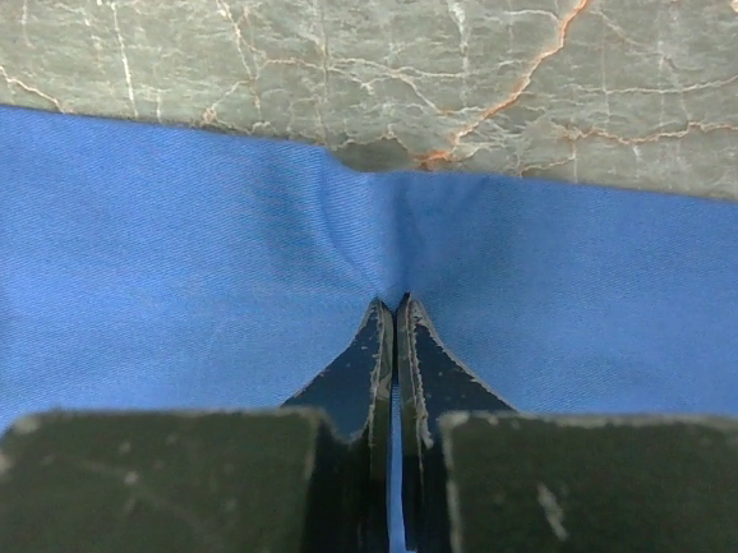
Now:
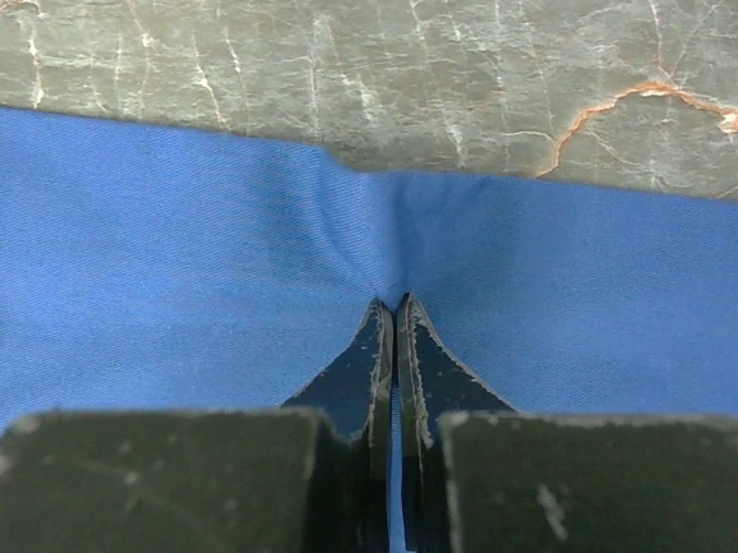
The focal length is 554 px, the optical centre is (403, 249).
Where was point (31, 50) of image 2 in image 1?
out of view
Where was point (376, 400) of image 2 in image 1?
on the gripper
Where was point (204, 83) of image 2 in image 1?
out of view
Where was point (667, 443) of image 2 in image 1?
on the gripper
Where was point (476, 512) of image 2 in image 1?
on the gripper
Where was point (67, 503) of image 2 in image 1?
on the gripper
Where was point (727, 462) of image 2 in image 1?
on the gripper
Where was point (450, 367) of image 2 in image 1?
on the gripper
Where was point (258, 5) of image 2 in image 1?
out of view
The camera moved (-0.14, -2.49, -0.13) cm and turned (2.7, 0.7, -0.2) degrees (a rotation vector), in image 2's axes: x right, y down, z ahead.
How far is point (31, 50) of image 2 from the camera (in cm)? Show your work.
Same point in image 1: out of view, so can't triangulate
Estimated depth ≈ 14.3 cm
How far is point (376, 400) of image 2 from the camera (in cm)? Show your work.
Same point in image 1: it moves with the camera, so can't triangulate
Estimated depth ≈ 8.0 cm
